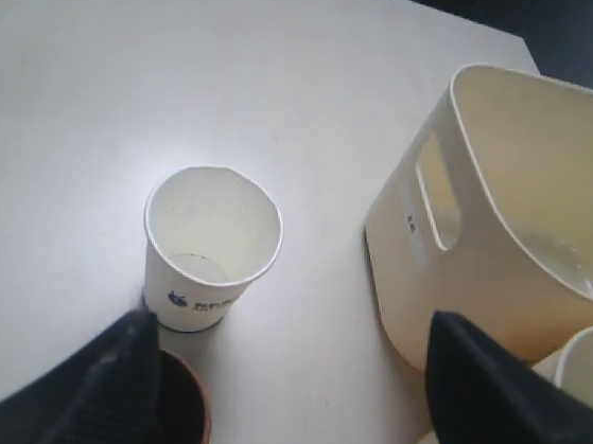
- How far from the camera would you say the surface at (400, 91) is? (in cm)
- Approximately 56.8 cm.
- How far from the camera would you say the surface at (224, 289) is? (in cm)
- Approximately 25.0 cm.
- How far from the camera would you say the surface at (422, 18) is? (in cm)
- Approximately 69.4 cm.
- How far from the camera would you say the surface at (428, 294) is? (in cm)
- Approximately 31.5 cm.
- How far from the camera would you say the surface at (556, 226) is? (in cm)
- Approximately 47.7 cm.
